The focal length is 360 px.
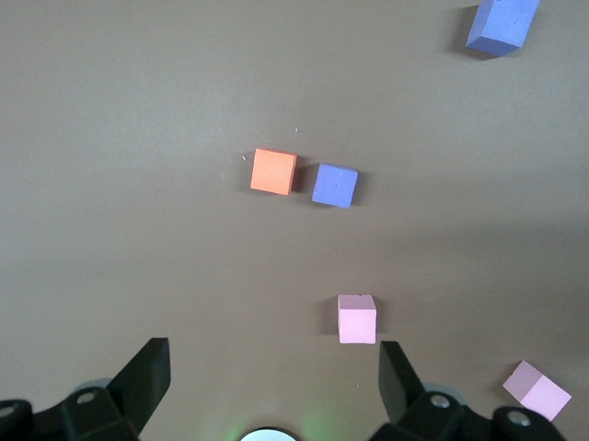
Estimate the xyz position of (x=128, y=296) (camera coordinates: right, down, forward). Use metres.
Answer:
(-0.323, 0.138, 0.678)

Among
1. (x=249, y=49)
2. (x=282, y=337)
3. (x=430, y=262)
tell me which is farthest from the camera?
(x=282, y=337)

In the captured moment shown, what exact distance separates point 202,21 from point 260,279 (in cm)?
44.5

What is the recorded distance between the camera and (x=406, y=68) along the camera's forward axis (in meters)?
0.566

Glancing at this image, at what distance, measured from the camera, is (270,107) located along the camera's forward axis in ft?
1.939

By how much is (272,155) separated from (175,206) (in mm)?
213

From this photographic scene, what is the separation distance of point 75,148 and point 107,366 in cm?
42.9

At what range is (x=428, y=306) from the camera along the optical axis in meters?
0.647

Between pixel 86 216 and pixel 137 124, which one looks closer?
pixel 137 124

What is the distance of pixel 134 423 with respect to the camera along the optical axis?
0.409 ft

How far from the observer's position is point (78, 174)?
63.4 cm

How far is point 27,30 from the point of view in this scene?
0.587 meters

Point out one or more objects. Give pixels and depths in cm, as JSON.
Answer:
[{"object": "orange block", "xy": [273, 172], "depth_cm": 55.5}, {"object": "purple block", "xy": [334, 186], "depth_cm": 55.3}]

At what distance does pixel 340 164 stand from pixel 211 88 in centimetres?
24.9

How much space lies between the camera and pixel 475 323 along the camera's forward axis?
2.124 ft

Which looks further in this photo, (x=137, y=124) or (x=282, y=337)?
(x=282, y=337)

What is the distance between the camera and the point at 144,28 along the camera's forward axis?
0.576 meters

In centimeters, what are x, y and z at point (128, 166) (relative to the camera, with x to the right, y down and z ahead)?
(-29.8, -10.2, 62.5)
